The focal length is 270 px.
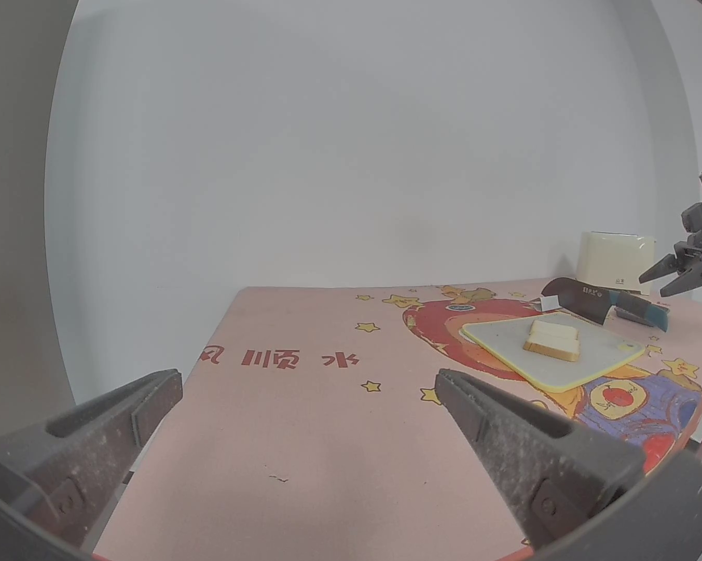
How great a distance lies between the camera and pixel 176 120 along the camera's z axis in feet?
1.543

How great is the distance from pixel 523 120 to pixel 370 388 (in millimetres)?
896

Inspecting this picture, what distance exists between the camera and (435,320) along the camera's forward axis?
0.473m

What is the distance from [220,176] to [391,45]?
22.17 inches

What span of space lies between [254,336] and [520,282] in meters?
0.752

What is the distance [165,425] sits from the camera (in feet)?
0.582

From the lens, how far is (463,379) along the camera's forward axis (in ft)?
0.320

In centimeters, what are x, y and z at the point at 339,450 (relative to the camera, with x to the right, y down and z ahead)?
(-0.5, 12.9, 19.1)

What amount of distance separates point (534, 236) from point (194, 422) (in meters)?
0.957

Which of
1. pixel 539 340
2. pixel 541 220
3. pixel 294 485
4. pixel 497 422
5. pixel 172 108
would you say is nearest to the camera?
pixel 497 422

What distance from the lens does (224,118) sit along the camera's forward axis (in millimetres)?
502

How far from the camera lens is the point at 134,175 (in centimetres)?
47.2

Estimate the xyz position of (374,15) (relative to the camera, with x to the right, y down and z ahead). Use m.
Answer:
(0.098, -0.694, 0.525)

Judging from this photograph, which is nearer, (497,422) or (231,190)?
(497,422)

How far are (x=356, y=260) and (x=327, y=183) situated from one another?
0.632 feet

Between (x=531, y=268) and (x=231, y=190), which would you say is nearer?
(x=231, y=190)

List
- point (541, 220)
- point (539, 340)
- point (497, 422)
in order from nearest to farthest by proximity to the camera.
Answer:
point (497, 422)
point (539, 340)
point (541, 220)

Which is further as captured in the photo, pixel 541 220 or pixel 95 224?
pixel 541 220

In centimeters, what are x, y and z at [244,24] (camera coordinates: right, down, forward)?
(-23.7, -62.6, 45.1)

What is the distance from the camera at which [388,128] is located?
60.5cm

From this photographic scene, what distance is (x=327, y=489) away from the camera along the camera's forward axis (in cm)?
15.5

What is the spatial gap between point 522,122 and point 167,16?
3.474 feet

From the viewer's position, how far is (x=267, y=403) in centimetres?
23.3
